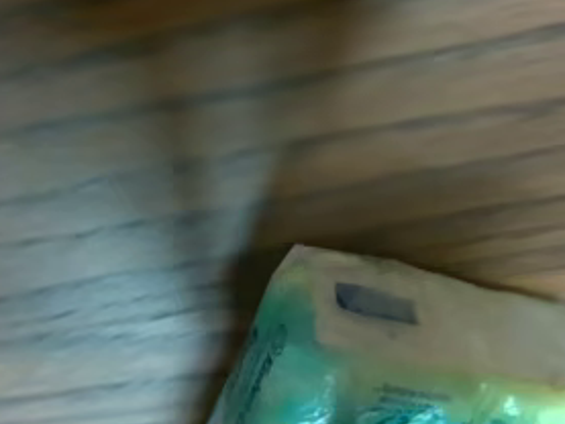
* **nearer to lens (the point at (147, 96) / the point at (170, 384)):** the point at (147, 96)
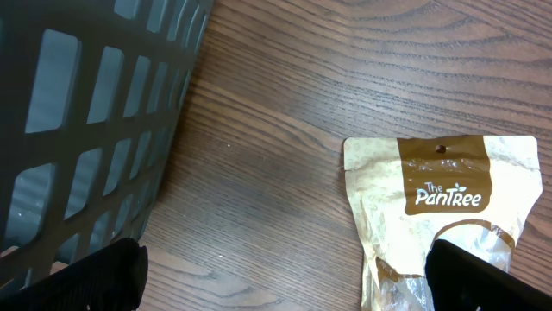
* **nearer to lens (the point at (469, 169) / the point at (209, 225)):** the point at (469, 169)
